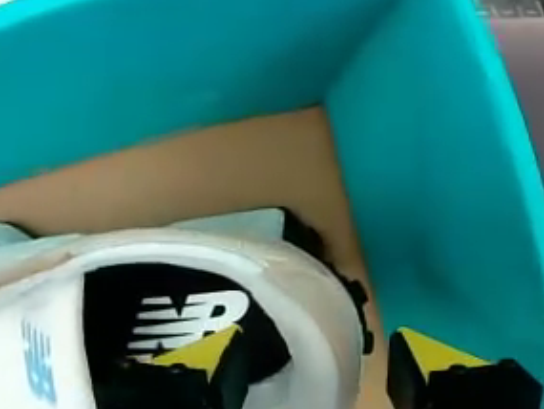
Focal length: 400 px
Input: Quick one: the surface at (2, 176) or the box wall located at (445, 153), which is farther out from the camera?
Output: The surface at (2, 176)
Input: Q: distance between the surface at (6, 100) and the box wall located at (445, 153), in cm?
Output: 14.3 centimeters
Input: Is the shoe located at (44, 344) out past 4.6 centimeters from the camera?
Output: Yes
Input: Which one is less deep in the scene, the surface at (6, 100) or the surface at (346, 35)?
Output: The surface at (6, 100)
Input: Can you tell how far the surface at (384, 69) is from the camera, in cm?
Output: 13.8 centimeters
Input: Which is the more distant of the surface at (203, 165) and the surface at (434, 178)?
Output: The surface at (203, 165)
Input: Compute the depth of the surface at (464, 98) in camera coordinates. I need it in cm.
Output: 9.7 centimeters
